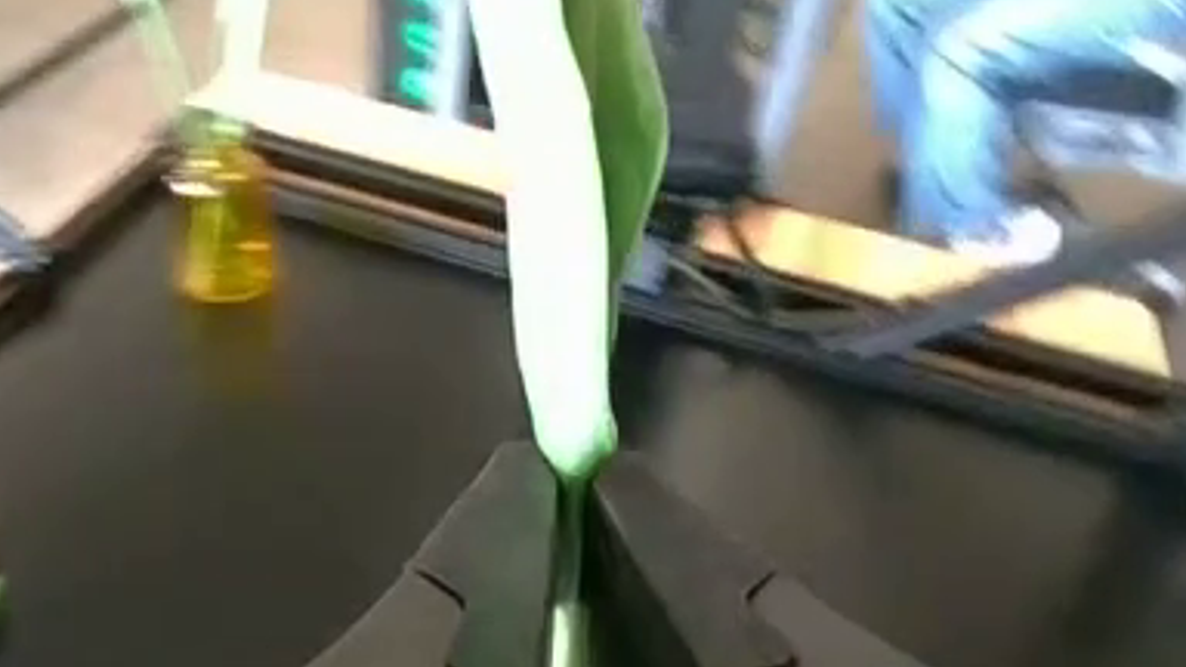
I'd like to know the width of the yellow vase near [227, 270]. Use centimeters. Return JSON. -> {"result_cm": 5.1}
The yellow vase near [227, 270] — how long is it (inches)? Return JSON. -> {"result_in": 4.2}
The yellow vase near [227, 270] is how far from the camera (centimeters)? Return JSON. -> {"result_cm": 64.1}
